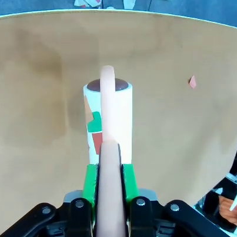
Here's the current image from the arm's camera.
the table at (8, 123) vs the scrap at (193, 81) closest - The table.
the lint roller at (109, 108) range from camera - 0.157 m.
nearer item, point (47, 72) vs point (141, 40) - Point (47, 72).
